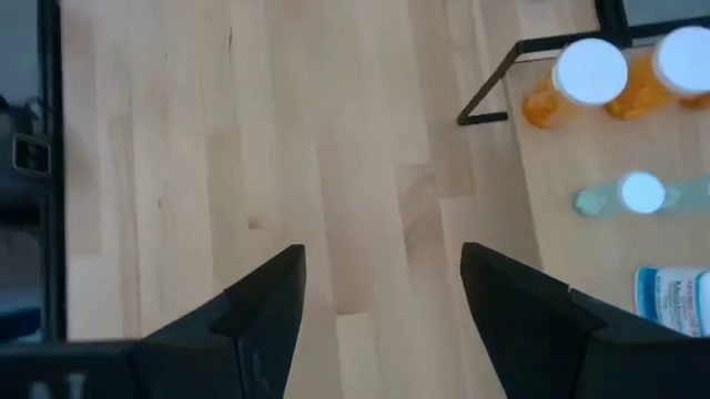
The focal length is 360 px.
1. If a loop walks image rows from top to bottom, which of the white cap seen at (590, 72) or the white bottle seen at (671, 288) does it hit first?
the white cap
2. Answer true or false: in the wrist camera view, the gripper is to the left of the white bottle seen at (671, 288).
true
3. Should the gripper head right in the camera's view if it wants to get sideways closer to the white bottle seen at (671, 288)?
yes
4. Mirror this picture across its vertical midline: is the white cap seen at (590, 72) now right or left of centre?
left
